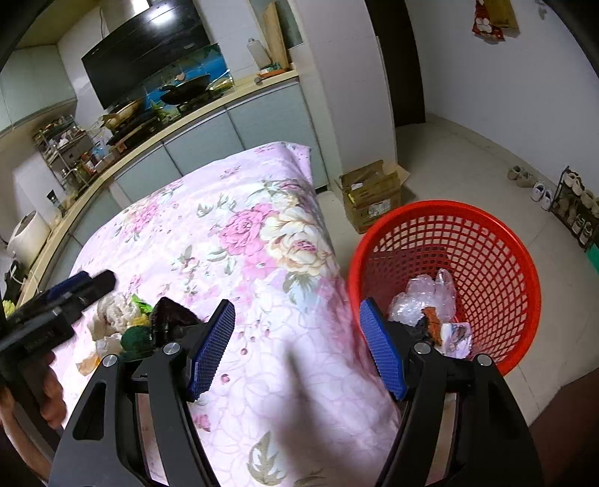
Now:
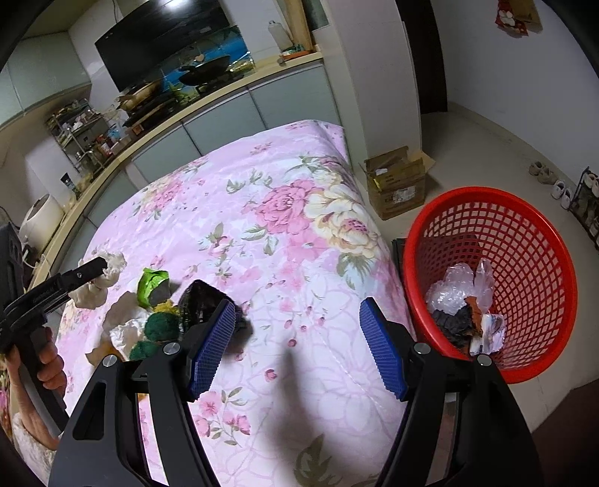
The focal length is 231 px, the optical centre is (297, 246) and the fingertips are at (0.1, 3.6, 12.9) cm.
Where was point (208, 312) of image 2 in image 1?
[174, 324]
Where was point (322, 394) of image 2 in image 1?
[266, 396]
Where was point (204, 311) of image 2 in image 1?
[169, 323]
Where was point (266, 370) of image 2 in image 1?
[221, 374]
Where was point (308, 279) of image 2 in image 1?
[257, 295]
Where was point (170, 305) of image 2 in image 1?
[146, 319]
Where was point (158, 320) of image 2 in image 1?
[137, 332]
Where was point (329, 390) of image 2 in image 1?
[271, 392]
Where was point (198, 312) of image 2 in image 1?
[164, 325]
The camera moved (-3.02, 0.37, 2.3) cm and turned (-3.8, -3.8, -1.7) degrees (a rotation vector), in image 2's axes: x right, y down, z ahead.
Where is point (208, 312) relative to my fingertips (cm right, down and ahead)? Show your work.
Same point in image 1: (174, 324)
Lens distortion: too large to triangulate
Estimated depth ≈ 14.9 cm
Right of the camera ≈ -6.2 cm
Down from the camera ≈ 4.6 cm
From the fingertips = (right, down, depth) - fingertips = (-6.2, 4.6, 14.9) - (0.1, 3.6, 12.9) = (-6.3, 1.0, 2.0) cm
Is that point where the fingertips would close? no
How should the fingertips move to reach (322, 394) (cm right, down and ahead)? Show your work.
Same point in image 1: (266, 396)
Lens distortion: too large to triangulate
Estimated depth ≈ 12.1 cm
Right of the camera ≈ 1.5 cm
Down from the camera ≈ 9.2 cm
From the fingertips = (right, down, depth) - fingertips = (1.5, 9.2, 12.1) - (0.1, 3.6, 12.9) = (1.4, 5.6, -0.8) cm
Is that point where the fingertips would close? no
